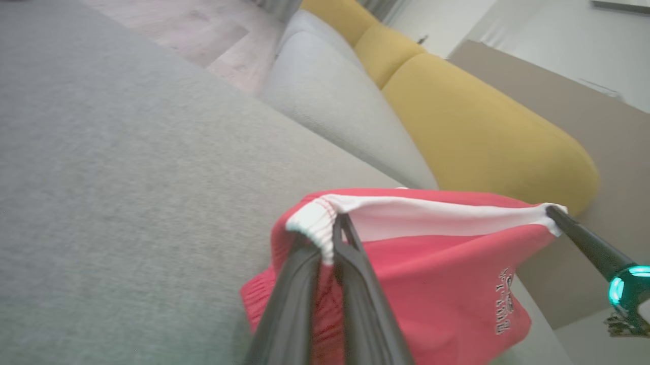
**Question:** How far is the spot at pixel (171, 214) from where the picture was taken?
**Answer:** 151 millimetres

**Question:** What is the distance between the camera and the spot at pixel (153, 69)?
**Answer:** 244 millimetres

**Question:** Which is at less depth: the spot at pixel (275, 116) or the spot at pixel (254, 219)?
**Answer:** the spot at pixel (254, 219)

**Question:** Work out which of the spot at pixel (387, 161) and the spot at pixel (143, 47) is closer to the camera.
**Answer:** the spot at pixel (143, 47)

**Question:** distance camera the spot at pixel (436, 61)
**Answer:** 1263 millimetres

